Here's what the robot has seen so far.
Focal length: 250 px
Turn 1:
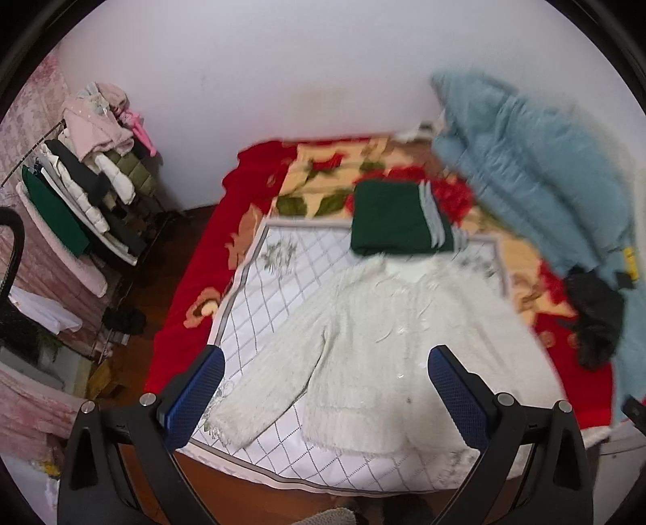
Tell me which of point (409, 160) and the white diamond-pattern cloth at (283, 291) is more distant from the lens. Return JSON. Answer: {"value": "point (409, 160)"}
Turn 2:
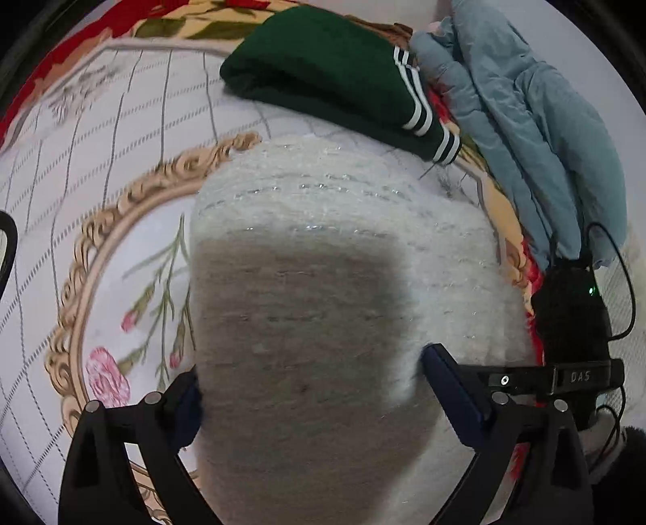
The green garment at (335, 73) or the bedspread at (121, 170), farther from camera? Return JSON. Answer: {"value": "green garment"}
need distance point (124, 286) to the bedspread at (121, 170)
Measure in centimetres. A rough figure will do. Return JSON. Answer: {"value_cm": 11}
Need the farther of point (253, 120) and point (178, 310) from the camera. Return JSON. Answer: {"value": "point (253, 120)"}
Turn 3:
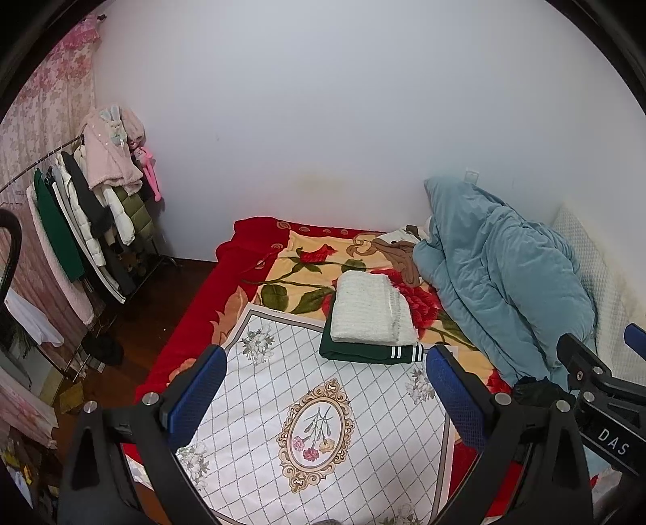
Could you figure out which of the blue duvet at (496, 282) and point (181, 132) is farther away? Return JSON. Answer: {"value": "point (181, 132)"}
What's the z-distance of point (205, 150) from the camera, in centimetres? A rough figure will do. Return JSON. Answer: {"value_cm": 118}
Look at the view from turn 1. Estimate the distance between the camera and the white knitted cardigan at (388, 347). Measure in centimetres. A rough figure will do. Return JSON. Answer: {"value_cm": 54}
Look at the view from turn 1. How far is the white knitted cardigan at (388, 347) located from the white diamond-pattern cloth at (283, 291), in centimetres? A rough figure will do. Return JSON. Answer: {"value_cm": 33}
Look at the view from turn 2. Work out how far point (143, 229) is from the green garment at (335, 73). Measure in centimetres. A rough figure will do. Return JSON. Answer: {"value_cm": 24}
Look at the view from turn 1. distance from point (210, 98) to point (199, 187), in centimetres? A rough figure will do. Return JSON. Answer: {"value_cm": 72}
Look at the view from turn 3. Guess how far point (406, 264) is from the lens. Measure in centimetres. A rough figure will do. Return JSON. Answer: {"value_cm": 109}
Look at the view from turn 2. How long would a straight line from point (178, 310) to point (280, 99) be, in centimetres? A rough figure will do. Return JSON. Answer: {"value_cm": 25}
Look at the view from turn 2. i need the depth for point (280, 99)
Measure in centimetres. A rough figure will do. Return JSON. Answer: {"value_cm": 23}
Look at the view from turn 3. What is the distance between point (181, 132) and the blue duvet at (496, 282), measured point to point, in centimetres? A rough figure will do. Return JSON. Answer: {"value_cm": 175}
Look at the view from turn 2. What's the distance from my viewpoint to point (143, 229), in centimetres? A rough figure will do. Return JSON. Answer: {"value_cm": 15}
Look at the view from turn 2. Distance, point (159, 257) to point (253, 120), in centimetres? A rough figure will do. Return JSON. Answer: {"value_cm": 17}
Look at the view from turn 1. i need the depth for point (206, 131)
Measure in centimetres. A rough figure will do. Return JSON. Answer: {"value_cm": 118}
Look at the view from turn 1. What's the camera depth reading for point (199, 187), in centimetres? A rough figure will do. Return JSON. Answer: {"value_cm": 157}
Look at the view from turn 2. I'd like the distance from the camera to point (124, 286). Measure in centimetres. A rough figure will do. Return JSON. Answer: {"value_cm": 13}
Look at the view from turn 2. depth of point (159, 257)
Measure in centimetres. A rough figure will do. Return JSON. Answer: {"value_cm": 15}
